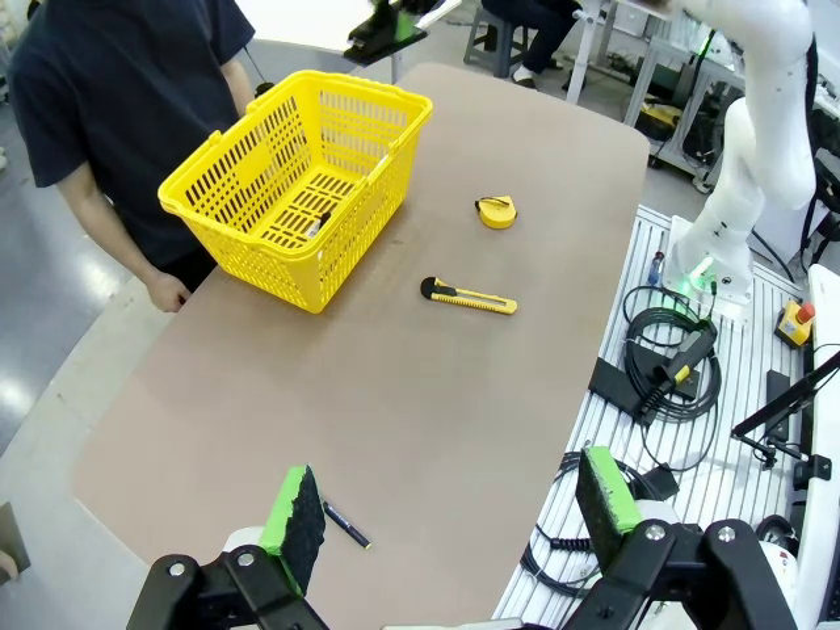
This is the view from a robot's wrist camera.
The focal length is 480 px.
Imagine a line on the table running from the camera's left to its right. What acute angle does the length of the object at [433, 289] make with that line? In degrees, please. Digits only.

18

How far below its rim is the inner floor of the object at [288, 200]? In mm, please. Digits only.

183

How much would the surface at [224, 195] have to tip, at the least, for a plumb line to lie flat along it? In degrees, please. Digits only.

8

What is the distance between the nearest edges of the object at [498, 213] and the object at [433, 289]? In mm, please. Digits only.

135

